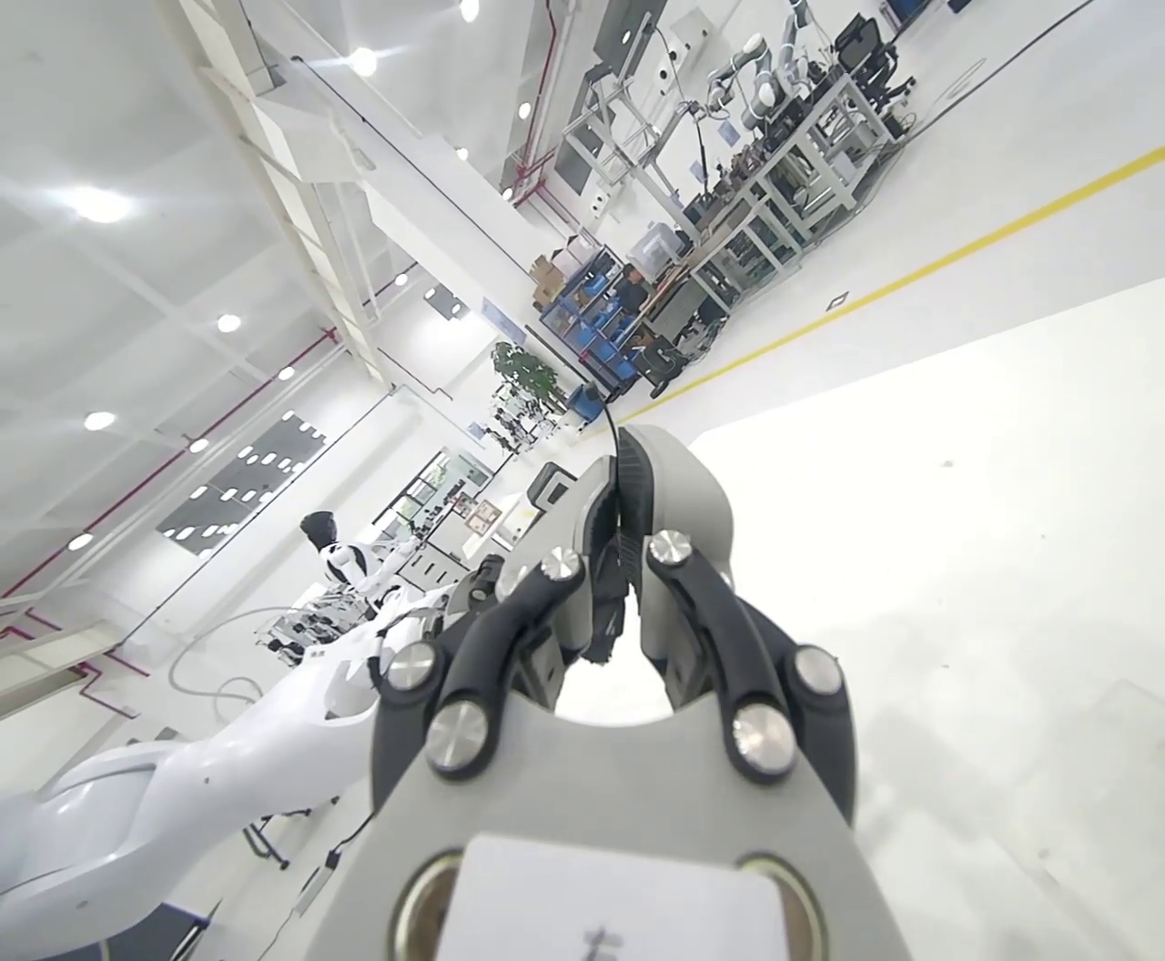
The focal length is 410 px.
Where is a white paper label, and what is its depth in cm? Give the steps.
Position in the image: (523, 899)
Edges: (453, 897), (779, 897)
Size in the image = 779 - 453 = 326 px
True size: about 3.5 cm
Depth = focal length * true size / size in the image = 410 * 3.5 / 326 = 4.4 cm
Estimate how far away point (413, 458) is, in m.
6.67
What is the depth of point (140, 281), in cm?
413.1
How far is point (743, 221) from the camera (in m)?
3.70
